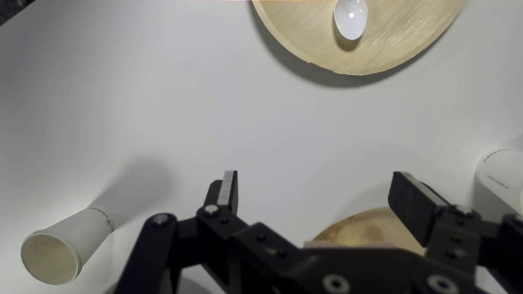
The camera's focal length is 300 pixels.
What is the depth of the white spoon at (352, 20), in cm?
34.7
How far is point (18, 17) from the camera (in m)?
0.380
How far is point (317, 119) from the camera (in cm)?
39.4
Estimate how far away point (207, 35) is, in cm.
37.3
